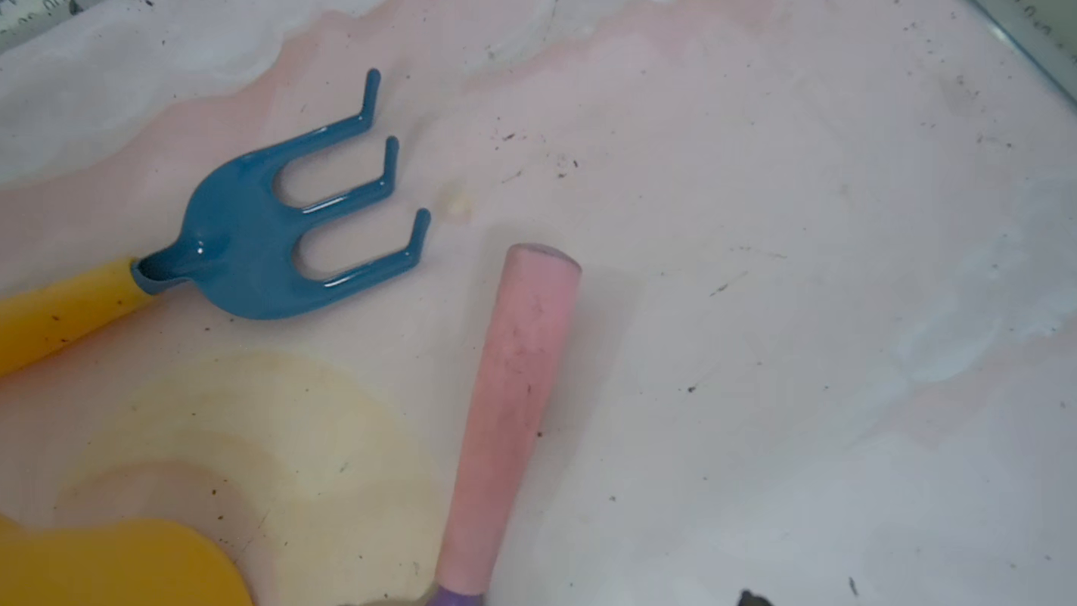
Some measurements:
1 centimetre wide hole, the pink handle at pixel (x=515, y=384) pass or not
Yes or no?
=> No.
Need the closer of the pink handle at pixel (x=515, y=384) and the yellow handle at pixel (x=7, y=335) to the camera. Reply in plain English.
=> Between the pink handle at pixel (x=515, y=384) and the yellow handle at pixel (x=7, y=335), the one more in the foreground is the pink handle.
